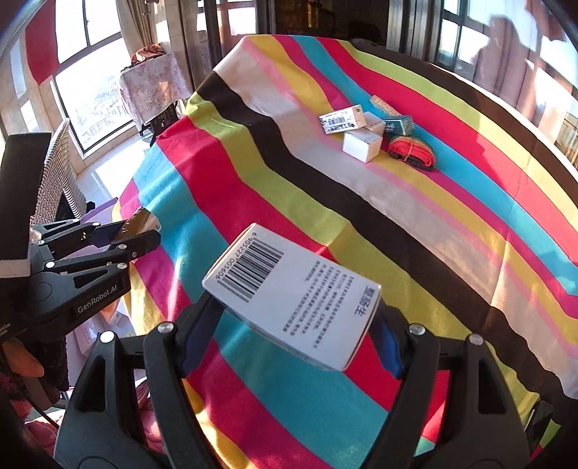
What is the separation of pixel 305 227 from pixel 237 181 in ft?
0.36

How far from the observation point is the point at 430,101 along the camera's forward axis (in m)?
0.30

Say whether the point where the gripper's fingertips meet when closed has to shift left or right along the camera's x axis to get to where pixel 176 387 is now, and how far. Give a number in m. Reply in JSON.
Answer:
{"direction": "left", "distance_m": 0.033}

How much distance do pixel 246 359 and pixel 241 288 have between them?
102 millimetres

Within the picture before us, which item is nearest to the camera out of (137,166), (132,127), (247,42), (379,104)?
(247,42)

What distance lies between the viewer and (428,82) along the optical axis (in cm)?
29.7

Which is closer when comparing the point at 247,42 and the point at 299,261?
the point at 299,261

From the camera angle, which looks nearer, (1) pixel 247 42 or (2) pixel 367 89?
(1) pixel 247 42

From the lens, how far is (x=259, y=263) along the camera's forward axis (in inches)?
3.64

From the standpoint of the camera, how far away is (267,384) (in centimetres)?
13.7

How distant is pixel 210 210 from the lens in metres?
0.24

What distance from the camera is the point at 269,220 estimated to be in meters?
0.23

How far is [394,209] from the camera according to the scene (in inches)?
9.53

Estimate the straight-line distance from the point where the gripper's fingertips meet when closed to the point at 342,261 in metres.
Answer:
0.09

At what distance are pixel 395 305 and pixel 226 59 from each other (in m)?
0.39

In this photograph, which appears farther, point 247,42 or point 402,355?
point 247,42

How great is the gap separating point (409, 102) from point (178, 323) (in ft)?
1.51

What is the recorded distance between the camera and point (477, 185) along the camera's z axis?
10.44 inches

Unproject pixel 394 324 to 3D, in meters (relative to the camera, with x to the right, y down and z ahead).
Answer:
(0.041, 0.038, 0.076)

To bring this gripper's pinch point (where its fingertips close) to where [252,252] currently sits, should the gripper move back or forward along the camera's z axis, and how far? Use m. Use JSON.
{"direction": "back", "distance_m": 0.034}

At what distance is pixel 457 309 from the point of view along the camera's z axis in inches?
6.39

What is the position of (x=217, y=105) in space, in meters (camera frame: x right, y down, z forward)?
(-0.113, -0.187, 0.289)

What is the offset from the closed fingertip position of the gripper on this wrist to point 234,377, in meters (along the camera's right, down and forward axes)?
(-0.045, 0.079, 0.010)

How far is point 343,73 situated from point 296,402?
1.636 feet

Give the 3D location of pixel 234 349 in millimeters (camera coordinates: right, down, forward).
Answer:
(-46, 97, 154)

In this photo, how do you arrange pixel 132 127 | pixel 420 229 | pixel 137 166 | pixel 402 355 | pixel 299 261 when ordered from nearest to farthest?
pixel 402 355
pixel 299 261
pixel 420 229
pixel 137 166
pixel 132 127

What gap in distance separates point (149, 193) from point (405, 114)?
43.9 centimetres
